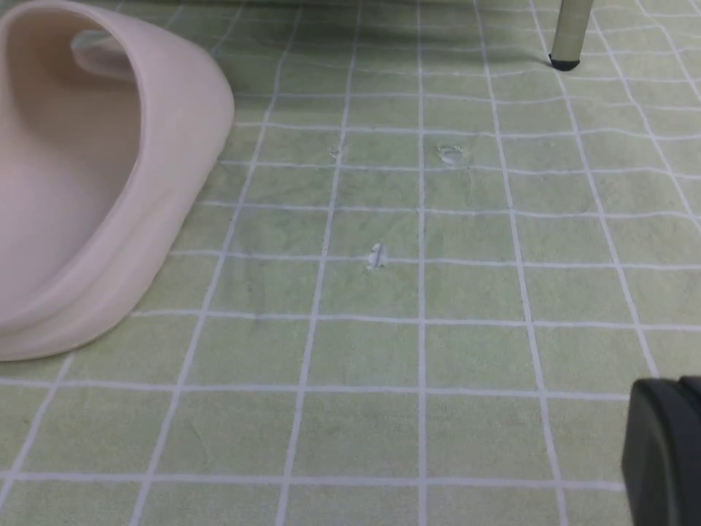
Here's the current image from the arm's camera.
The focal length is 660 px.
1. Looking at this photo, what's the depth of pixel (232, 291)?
32.5 cm
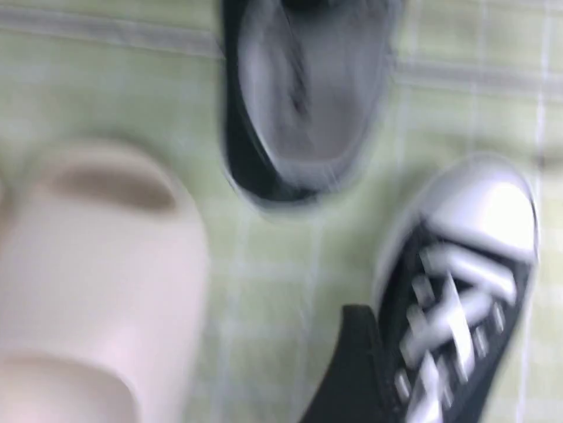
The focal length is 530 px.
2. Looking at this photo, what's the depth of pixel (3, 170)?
35.2 cm
